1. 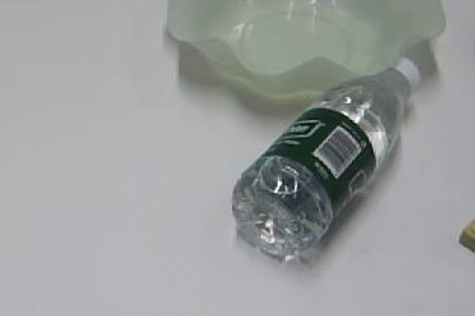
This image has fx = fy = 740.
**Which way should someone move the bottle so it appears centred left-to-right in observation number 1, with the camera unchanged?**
left

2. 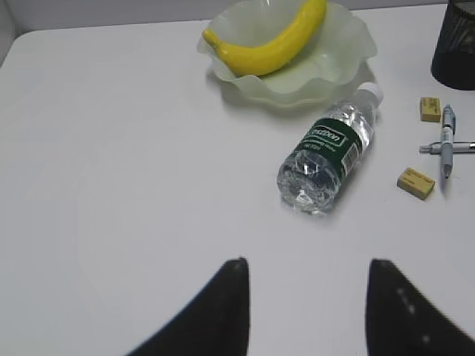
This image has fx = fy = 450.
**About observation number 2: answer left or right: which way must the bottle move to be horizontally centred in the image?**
left

